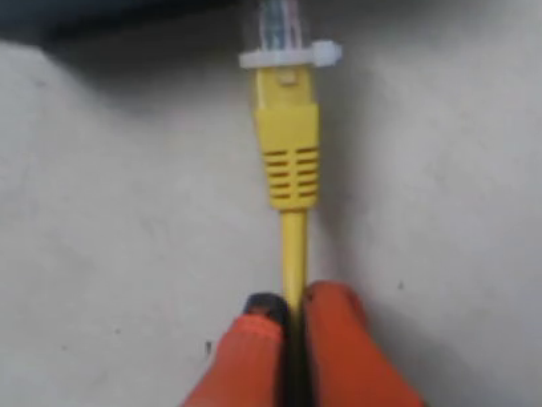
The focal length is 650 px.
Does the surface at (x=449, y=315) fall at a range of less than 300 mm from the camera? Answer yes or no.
Yes.

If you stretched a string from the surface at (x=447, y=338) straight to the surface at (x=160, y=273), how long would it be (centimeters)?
About 6.2 cm.

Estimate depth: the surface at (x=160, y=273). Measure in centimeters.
About 13.9 cm.

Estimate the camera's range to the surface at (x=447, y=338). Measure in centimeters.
About 14.0 cm.

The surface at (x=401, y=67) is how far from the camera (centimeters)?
About 13.1 cm.

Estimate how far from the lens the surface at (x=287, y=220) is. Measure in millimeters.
About 118 mm.

